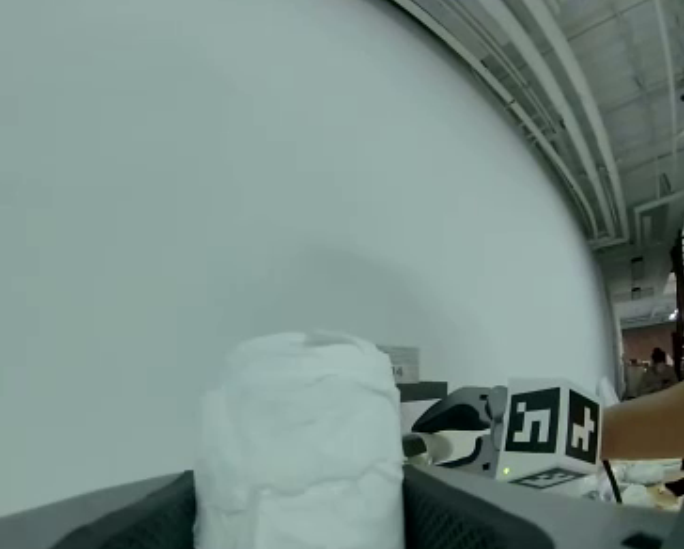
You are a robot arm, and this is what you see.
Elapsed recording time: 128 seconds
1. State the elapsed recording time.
128 seconds
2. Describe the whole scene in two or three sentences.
A gripper with dark textured fingers holds a bulky, wrinkled white object in front of a large pale wall. To the right, another gripper with a marker-covered white cube is near a person's arm. Pipes run along the ceiling at the upper right, and a figure is visible in the distant background.
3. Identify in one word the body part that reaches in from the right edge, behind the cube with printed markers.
Arm
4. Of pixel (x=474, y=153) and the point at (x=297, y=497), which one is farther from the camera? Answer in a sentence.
Of the two, the point at (x=297, y=497) and pixel (x=474, y=153), the farther is pixel (x=474, y=153).
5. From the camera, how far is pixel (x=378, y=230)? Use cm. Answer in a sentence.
The range from the camera to pixel (x=378, y=230) is 47.1 cm.
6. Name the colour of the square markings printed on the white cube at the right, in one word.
Black
